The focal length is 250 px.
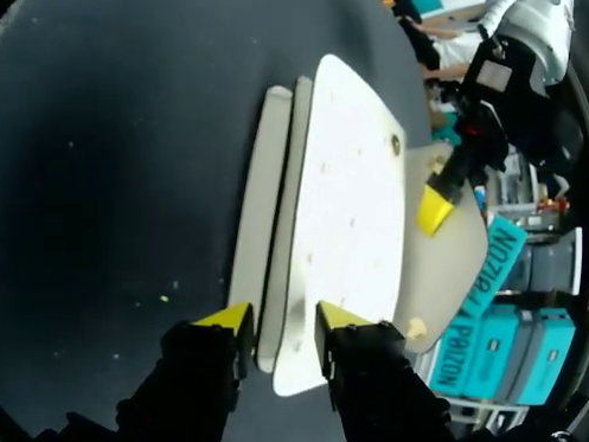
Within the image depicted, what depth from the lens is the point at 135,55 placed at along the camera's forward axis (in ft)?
0.322

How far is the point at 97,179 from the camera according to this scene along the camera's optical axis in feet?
0.305

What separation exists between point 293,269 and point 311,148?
0.196 feet

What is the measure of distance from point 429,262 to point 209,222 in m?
0.176

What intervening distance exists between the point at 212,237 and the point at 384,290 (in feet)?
0.424

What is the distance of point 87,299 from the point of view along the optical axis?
0.087 m

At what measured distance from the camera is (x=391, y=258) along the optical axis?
0.604ft

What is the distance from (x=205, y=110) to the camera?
13.5cm

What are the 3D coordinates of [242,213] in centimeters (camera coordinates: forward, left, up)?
(14.9, 3.1, 0.4)

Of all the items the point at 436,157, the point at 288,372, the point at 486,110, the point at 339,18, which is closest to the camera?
the point at 288,372

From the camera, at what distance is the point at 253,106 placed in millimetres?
160

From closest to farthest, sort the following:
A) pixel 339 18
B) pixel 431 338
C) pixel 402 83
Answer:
1. pixel 431 338
2. pixel 339 18
3. pixel 402 83

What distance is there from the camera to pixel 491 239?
2.199 feet

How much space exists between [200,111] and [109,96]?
0.187 feet

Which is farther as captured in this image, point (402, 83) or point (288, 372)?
point (402, 83)

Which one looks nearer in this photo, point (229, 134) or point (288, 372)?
point (288, 372)

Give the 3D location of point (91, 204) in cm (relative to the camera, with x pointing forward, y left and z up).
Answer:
(9.1, 9.6, 0.7)

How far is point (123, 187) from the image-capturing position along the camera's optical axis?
0.103 meters

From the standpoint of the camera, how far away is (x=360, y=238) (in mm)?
154

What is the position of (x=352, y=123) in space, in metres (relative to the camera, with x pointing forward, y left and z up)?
(0.149, -0.038, 0.062)

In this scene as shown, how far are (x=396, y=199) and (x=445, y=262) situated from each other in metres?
0.068

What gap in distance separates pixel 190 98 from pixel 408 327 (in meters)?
0.239
